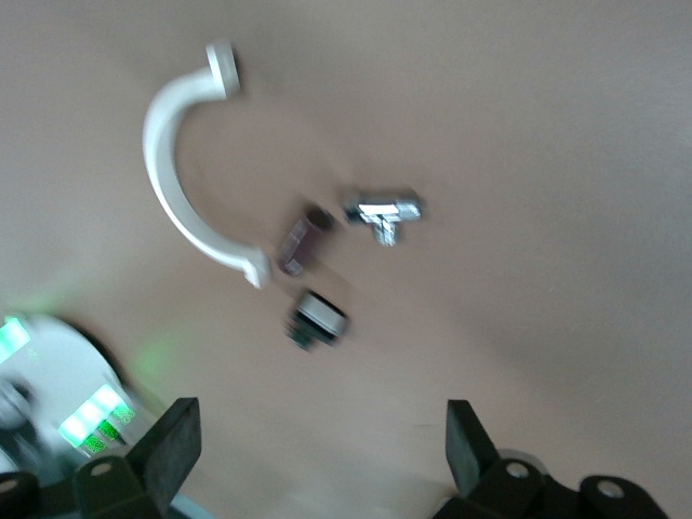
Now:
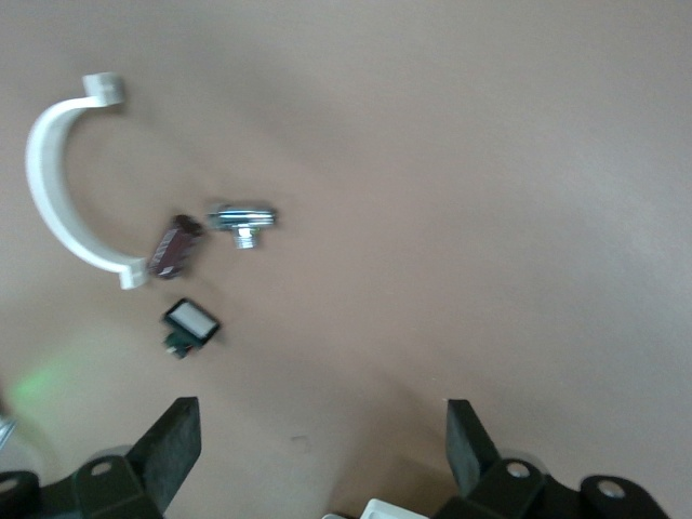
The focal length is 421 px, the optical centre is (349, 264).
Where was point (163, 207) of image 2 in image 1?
[290, 197]
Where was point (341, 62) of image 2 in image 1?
[527, 18]
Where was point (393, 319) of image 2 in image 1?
[551, 319]
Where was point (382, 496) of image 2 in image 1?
hidden
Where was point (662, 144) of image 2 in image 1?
out of view
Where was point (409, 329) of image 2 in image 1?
[569, 329]
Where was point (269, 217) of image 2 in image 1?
[419, 211]
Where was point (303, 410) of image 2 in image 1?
[433, 402]
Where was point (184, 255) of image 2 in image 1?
[313, 249]
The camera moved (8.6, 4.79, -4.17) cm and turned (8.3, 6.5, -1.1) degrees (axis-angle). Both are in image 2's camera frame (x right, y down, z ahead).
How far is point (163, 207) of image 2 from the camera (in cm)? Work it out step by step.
In image 1: (290, 197)
Lens distortion: small
Corrected for the turn = (290, 197) rotated by (-8.3, -6.5, 1.1) degrees = (242, 256)
Parallax in x = 242 - 163 = 79 px
Pixels from centre = 242 - 349 = -107 px
Depth = (focal length * move right - pixels from centre * move ahead) / parallax = (421 * 8.6 - (-107) * (-4.17)) / 79 = (3620.6 - 446.19) / 79 = 3174.41 / 79 = 40.2 cm
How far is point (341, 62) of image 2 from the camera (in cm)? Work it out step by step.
In image 1: (527, 18)
Lens distortion: small
Corrected for the turn = (527, 18) rotated by (-8.3, -6.5, 1.1) degrees = (467, 104)
Parallax in x = 467 - 341 = 126 px
Pixels from centre = 467 - 349 = 118 px
Depth = (focal length * move right - pixels from centre * move ahead) / parallax = (421 * 8.6 - 118 * (-4.17)) / 126 = (3620.6 - (-492.06)) / 126 = 4112.66 / 126 = 32.6 cm
